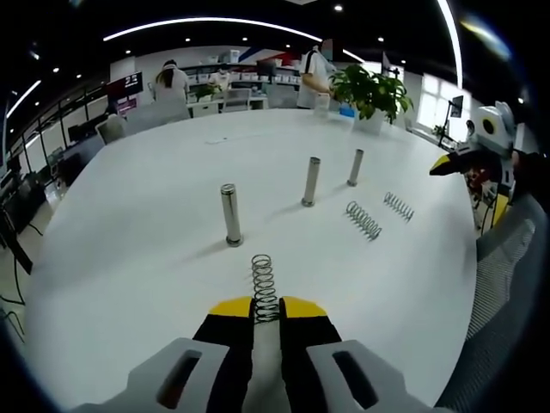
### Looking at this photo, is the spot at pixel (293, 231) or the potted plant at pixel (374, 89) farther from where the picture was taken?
It's the potted plant at pixel (374, 89).

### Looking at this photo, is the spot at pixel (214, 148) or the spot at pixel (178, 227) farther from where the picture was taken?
It's the spot at pixel (214, 148).

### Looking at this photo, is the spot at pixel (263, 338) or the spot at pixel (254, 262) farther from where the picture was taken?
It's the spot at pixel (254, 262).

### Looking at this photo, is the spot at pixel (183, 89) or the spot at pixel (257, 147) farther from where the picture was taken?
It's the spot at pixel (183, 89).

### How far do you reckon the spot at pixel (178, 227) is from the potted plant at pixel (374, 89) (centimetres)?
About 82.6cm apart.

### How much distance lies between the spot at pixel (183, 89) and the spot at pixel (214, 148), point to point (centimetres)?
About 206.5cm.

